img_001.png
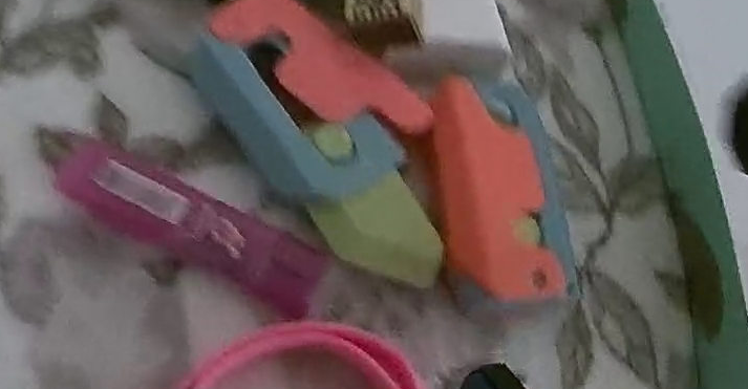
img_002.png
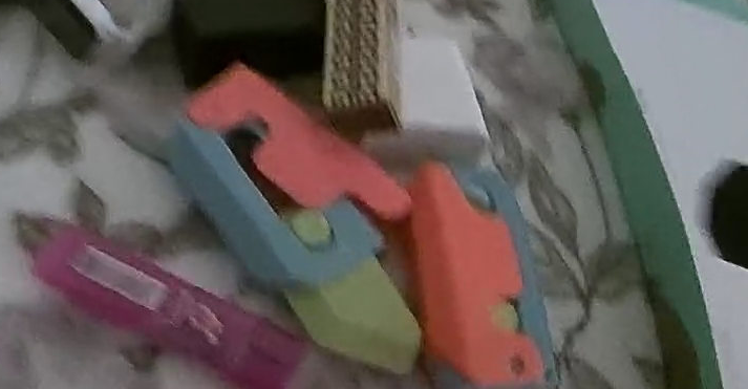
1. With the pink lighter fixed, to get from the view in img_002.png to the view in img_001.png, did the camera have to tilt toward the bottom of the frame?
Yes
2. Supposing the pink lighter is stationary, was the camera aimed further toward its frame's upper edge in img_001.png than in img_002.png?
No
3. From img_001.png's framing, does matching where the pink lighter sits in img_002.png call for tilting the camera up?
Yes
